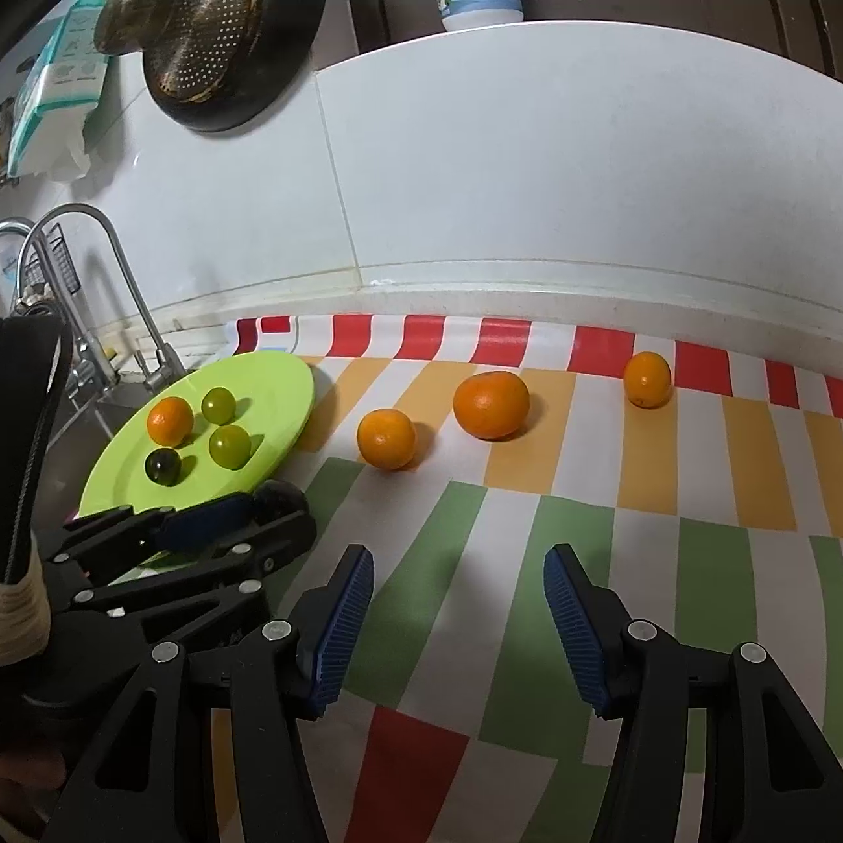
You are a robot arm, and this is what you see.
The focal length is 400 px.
- open gripper how much for the yellow-brown round fruit at pixel (x=386, y=434)?
- 3.2 centimetres.
- Nearer to camera: the green plate, or the yellow-brown round fruit at pixel (x=386, y=434)?
- The yellow-brown round fruit.
- how far is the green plate at pixel (x=270, y=384) from the yellow-brown round fruit at pixel (x=386, y=434) in real life
- 14.3 centimetres.
- what is distance of the striped cloth to the camera
- 16.4 centimetres.
